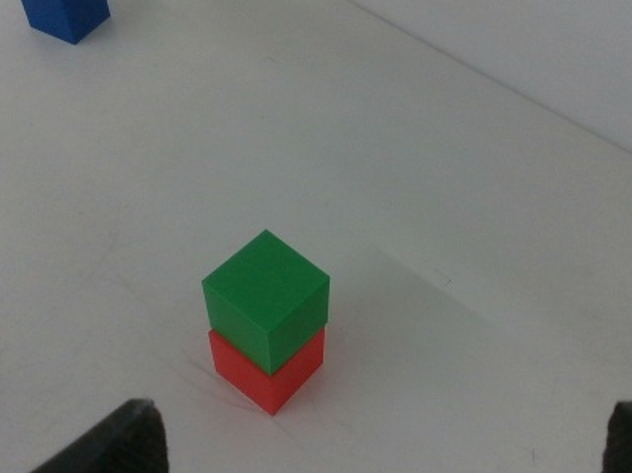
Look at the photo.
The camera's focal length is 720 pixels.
Please report the distance between the lens and the green cube.
About 38.4 centimeters
Relative to the TCP, is the green cube off to the right?
No
